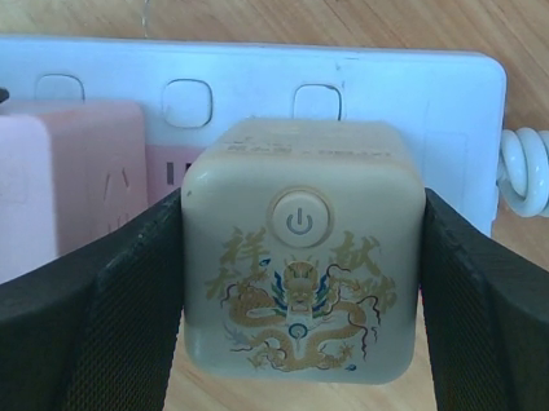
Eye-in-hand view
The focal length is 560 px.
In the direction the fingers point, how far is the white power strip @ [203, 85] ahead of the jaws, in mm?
44
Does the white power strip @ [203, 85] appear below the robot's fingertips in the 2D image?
Nope
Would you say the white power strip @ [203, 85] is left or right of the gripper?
left
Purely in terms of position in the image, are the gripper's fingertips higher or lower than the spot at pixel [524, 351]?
Higher
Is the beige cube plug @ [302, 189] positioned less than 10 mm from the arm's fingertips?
Nope
